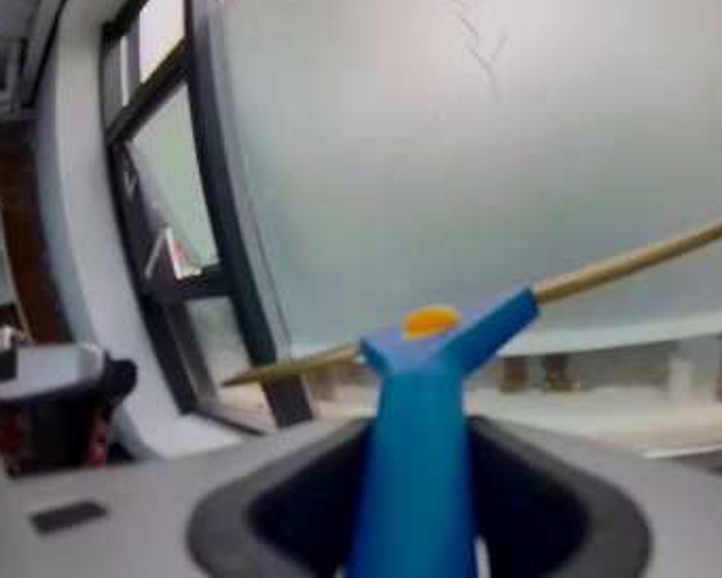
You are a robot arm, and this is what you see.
distance the point at (238, 111) and the point at (600, 49)
In mm, please. Leave out the unit.
Answer:
1029
i need the depth for the point at (600, 49)
In mm, please. Leave out the unit.
Answer:
400
Under 800 mm from the camera, the point at (428, 62)?
Answer:
yes
When you look at this photo, can you tell me which of the two, the point at (549, 265) or the point at (238, 111), is positioned farther away from the camera that took it?
Answer:
point at (238, 111)
